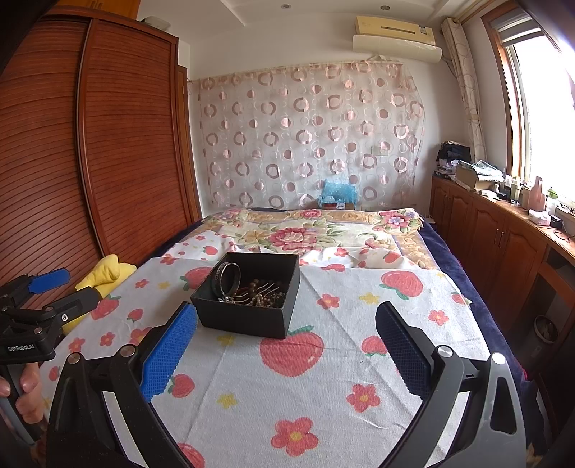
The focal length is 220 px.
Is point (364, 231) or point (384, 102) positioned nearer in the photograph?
point (364, 231)

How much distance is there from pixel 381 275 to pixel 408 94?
208.0 centimetres

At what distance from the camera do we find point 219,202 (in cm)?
235.2

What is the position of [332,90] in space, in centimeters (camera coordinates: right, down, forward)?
(42.4, -140.1, 167.0)

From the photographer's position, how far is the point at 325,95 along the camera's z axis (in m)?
1.70

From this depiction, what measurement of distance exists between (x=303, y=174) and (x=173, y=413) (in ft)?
6.94

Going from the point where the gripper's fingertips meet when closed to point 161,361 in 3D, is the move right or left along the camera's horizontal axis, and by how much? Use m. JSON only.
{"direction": "left", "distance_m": 0.051}

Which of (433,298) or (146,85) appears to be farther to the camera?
(146,85)

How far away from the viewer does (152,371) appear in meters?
0.06

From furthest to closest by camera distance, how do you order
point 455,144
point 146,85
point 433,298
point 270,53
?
point 270,53
point 455,144
point 146,85
point 433,298

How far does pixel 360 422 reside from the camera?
0.506 feet

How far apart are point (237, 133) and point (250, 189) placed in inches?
23.79

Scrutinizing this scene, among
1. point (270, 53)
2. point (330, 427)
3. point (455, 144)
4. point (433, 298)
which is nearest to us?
point (330, 427)

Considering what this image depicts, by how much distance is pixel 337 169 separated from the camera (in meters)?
2.02

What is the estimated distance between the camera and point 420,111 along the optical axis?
60.86 inches

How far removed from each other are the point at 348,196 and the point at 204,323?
1.93 m

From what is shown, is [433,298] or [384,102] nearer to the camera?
[433,298]

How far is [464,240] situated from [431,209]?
702mm

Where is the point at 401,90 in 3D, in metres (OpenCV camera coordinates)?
(1.078, -1.424, 1.497)

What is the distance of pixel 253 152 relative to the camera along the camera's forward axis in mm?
2063

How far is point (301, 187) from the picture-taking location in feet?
7.02

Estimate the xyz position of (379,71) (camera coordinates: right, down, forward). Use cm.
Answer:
(86.6, -159.6, 146.5)

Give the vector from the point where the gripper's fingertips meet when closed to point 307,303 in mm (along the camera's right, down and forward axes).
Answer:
(30, 56, 199)

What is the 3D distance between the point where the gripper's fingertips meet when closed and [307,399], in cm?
14.1

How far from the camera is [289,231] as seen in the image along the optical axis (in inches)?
51.01

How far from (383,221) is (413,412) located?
1278 mm

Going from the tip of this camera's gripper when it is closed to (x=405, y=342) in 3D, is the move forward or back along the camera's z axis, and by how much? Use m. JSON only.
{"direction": "back", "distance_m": 0.056}
